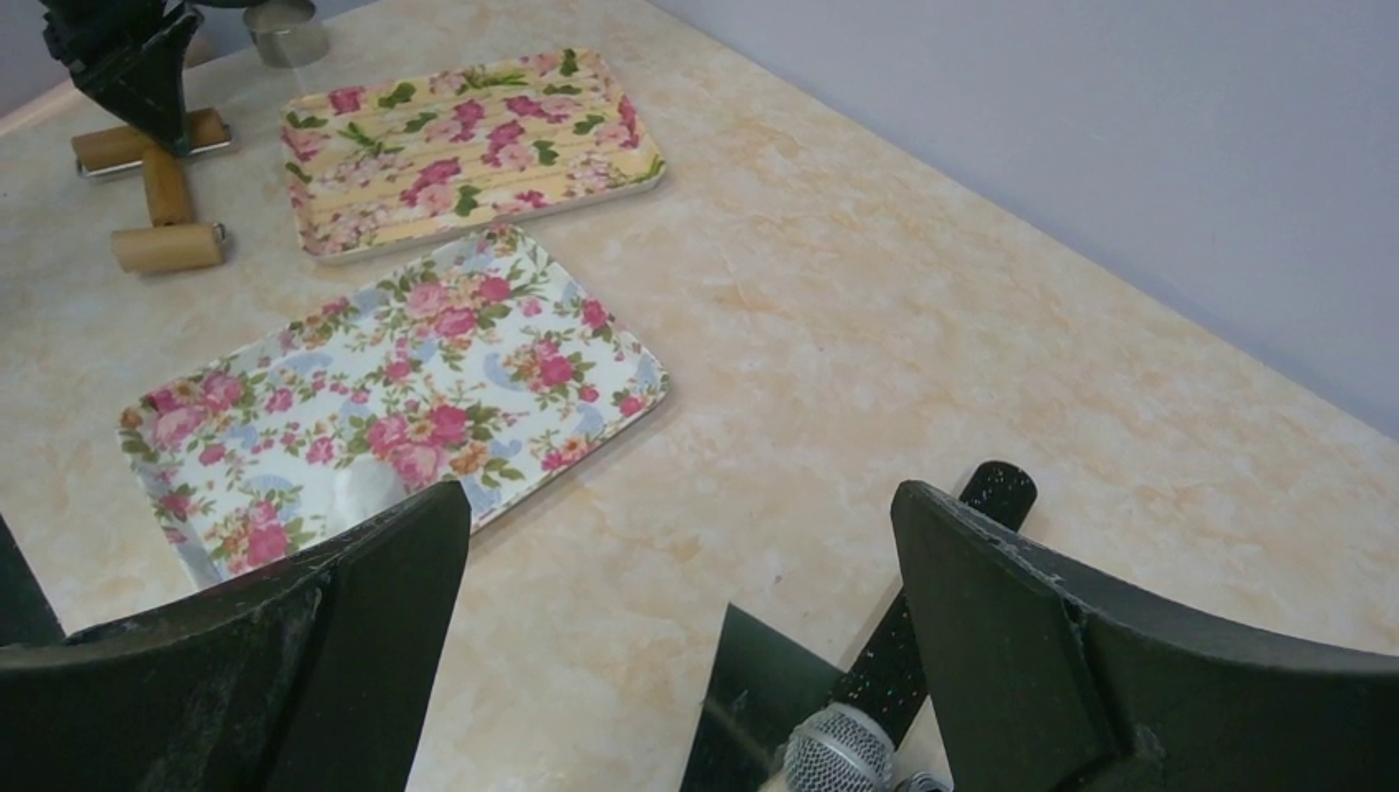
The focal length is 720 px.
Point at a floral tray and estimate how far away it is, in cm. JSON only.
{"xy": [469, 375], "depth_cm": 49.0}
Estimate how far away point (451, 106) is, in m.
0.657
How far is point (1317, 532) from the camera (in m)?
0.465
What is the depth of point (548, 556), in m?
0.424
